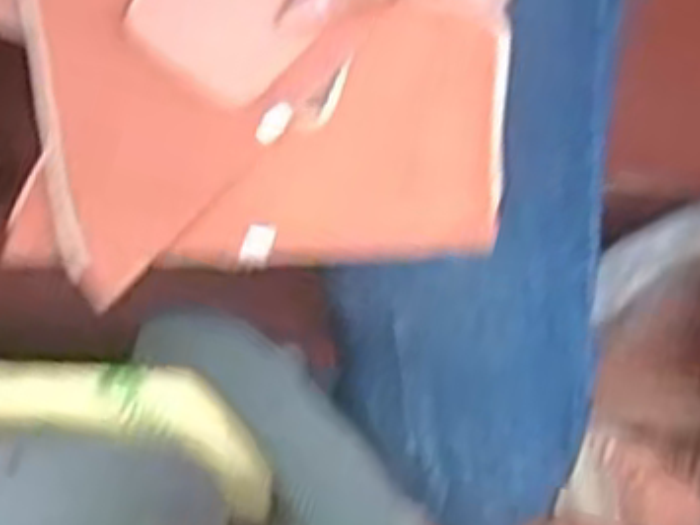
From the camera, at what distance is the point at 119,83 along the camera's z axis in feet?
1.411

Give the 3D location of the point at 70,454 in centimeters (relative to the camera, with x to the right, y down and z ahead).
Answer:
(-9.2, 6.3, 45.5)

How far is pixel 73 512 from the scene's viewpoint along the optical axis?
0.451 metres

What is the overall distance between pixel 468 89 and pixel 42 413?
0.213 meters

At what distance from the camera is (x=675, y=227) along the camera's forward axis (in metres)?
0.813

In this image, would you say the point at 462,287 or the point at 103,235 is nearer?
the point at 103,235

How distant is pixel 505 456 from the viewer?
551 millimetres

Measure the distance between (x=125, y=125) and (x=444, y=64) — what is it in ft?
0.342

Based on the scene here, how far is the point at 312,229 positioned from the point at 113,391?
13.6 cm

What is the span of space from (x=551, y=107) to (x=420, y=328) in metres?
0.099

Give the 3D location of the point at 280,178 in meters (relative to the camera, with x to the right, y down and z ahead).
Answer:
(-0.022, -0.027, 0.441)

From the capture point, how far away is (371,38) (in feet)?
1.449

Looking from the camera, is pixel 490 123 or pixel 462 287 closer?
pixel 490 123

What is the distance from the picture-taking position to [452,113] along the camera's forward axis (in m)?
0.442

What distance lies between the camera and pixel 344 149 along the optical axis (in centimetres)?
44.3

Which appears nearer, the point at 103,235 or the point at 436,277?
the point at 103,235

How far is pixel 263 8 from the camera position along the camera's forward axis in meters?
0.437

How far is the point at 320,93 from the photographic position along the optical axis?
1.449 feet

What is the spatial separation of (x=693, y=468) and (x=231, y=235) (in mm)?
532

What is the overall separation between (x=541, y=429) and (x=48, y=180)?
22.5 centimetres

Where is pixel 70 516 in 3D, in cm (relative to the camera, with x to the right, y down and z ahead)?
(-9.1, 8.2, 45.0)
